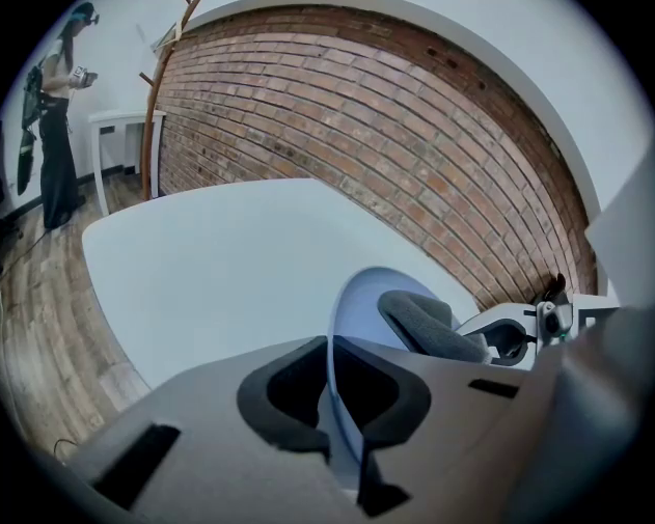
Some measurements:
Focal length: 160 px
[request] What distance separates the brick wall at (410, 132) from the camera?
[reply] 0.374 m, roughly.
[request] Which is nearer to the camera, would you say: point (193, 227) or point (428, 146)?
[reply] Point (193, 227).
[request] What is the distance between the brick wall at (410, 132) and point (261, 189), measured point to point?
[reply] approx 0.485 m
